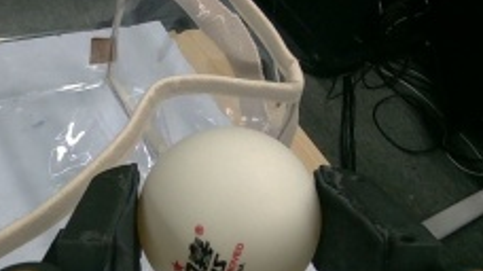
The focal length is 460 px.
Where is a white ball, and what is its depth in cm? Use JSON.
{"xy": [229, 212], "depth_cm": 7.3}
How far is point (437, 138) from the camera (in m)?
1.64
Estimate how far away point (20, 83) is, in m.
0.41
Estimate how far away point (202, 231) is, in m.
0.07
